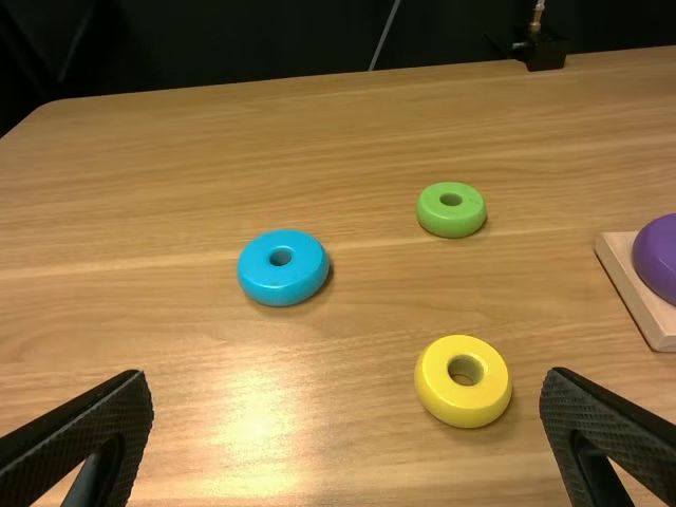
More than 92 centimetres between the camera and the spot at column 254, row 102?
no

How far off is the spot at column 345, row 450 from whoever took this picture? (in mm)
203 millimetres

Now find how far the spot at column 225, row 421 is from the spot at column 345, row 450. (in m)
0.066 metres

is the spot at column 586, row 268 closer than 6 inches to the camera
no

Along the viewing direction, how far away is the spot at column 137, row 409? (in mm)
76 millimetres

